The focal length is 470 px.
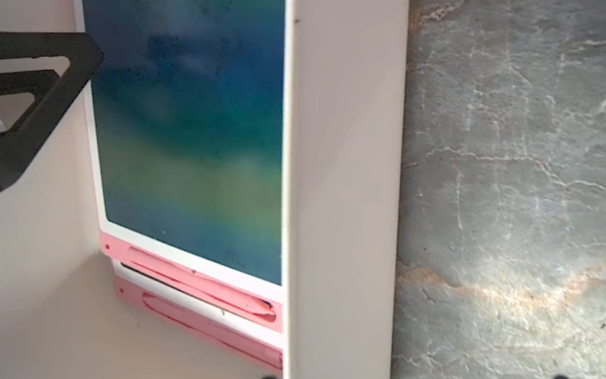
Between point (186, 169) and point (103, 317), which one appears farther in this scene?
point (103, 317)

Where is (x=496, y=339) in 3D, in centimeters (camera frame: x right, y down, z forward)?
(7.9, 5.6, 18.2)

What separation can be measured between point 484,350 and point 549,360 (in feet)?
0.086

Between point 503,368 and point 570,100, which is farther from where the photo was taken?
point 503,368

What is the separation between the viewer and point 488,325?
0.183m

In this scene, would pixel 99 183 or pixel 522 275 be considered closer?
pixel 522 275

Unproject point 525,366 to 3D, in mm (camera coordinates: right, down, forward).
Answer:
(88, 65, 176)

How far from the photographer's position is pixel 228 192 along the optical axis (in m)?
0.251

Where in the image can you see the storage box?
[345, 96]

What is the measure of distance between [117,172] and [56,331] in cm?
9.3

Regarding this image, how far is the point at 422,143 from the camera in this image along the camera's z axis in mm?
184

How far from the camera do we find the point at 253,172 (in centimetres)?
23.6

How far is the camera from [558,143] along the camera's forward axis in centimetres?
14.7

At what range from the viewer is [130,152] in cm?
30.1

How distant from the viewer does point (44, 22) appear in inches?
11.71

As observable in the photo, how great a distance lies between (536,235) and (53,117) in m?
0.218

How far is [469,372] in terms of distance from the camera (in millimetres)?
195

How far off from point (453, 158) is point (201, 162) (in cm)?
13.6
